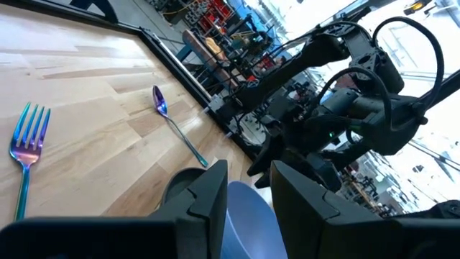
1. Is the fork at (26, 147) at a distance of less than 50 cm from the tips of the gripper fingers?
Yes.
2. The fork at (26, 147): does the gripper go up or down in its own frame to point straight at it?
Down.
